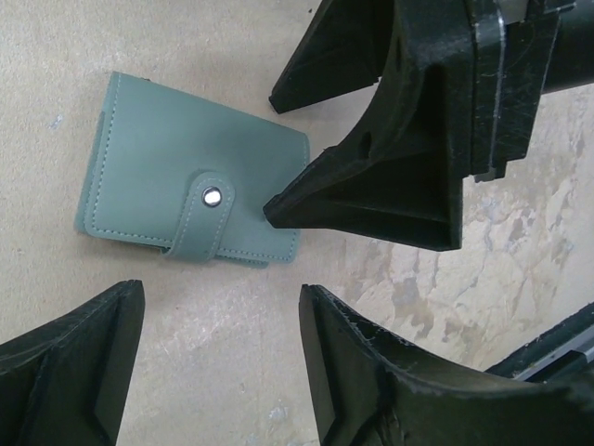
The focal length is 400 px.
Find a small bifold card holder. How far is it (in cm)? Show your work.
Position in the image: (193, 162)
Endpoints: (178, 257), (219, 105)
Size in pixels = sqrt((219 - 178)**2 + (257 - 105)**2) = 157 px
Actual size ~ 7.7 cm
Distance = focal length * actual size / size in pixels = 400 * 7.7 / 157 = 19.6 cm
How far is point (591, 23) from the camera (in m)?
0.105
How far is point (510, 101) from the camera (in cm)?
11.6
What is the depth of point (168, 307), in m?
0.207
